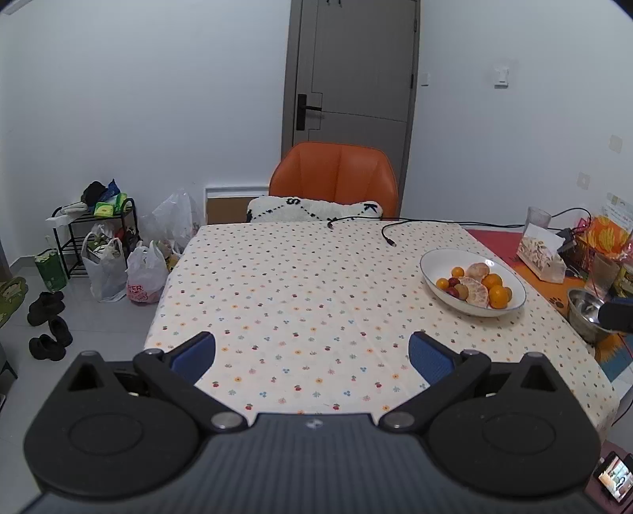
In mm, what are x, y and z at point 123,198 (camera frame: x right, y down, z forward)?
(-1202, -417, 1547)

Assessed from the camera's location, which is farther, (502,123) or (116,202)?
(116,202)

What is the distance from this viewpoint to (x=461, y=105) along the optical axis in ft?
4.180

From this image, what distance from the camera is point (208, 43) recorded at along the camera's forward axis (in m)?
1.319

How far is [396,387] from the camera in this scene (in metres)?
0.300

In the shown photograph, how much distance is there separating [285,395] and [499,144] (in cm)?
136.0

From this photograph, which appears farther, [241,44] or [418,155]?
[418,155]

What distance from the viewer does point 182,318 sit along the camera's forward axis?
37.5cm

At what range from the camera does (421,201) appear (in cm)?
178.4

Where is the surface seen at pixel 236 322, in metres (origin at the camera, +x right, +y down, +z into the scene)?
(-0.104, 0.077, 0.381)

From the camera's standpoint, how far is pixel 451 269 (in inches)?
20.57

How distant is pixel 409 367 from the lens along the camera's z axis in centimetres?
32.7

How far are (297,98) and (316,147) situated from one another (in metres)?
0.769

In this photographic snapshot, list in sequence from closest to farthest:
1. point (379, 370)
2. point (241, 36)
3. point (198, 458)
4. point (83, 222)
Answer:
1. point (198, 458)
2. point (379, 370)
3. point (241, 36)
4. point (83, 222)

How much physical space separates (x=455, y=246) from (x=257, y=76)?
60.44 inches

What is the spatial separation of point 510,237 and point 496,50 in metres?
0.973

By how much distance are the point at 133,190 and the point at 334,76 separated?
148.3 centimetres

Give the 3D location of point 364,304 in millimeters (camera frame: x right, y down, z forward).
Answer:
(76, 59, 438)

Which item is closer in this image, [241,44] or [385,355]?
[385,355]

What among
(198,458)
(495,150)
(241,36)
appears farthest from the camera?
(241,36)

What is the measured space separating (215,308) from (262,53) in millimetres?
1690

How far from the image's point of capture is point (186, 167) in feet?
5.471

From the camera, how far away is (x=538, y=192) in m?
0.896
